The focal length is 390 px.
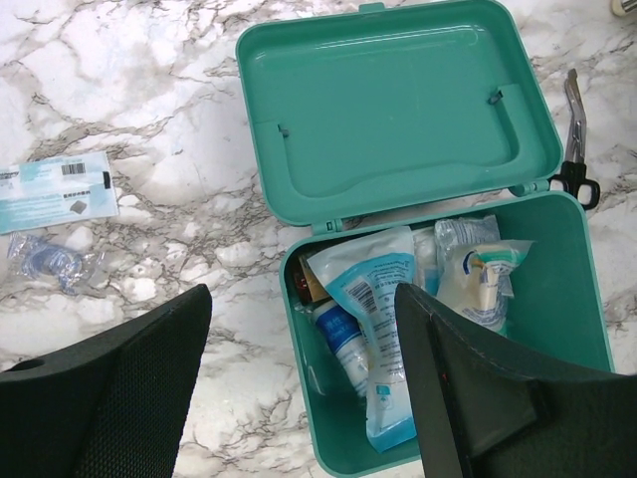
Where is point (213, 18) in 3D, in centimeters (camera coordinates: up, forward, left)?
(21.3, 36.4, 10.2)

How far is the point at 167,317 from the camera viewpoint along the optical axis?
0.106 metres

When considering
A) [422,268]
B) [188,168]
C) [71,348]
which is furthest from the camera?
[188,168]

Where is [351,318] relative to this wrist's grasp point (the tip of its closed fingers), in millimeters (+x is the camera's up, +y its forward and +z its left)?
(-44, 184, -32)

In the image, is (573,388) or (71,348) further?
(71,348)

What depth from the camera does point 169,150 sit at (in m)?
0.358

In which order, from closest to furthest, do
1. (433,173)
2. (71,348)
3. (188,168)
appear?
(71,348) → (433,173) → (188,168)

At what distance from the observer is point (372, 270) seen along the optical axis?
29.5cm

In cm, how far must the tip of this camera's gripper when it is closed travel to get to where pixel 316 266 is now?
16.1

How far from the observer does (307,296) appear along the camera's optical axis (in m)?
0.332

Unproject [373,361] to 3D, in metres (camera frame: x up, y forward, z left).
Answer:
(-0.092, 0.305, -0.040)

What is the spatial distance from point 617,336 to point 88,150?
0.558 m

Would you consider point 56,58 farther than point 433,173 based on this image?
Yes

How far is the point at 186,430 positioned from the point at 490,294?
0.953 ft

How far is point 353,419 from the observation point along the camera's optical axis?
315 millimetres

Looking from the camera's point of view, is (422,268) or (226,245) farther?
(226,245)

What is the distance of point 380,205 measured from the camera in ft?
0.871

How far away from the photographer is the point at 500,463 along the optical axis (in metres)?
0.069

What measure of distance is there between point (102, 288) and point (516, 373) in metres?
0.367

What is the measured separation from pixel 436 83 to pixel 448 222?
0.115 meters

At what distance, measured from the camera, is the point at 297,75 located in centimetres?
30.0

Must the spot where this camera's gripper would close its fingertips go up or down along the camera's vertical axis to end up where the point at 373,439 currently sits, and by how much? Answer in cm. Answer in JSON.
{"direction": "down", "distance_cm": 11.9}

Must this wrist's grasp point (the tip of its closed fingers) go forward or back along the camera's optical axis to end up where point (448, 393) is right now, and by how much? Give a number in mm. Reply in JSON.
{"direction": "back", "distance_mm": 59}

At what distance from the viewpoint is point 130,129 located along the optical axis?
0.354m

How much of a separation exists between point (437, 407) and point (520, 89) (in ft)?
0.938

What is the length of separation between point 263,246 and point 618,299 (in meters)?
0.376

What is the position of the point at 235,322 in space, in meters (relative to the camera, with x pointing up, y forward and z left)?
(-0.072, 0.363, 0.081)
